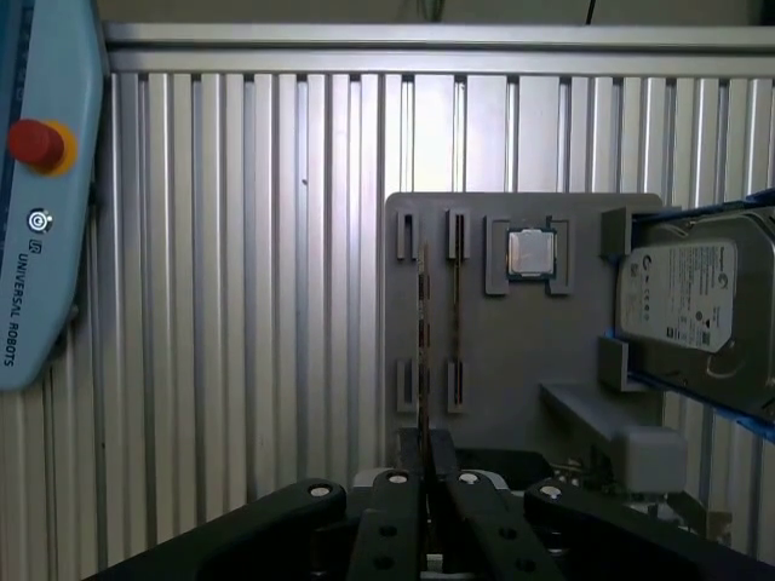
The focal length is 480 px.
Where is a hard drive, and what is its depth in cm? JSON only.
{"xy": [695, 295], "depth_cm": 26.3}
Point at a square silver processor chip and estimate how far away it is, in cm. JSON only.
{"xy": [530, 245], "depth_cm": 34.1}
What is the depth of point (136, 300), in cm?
36.1
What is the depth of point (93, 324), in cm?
36.4
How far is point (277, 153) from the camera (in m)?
0.357
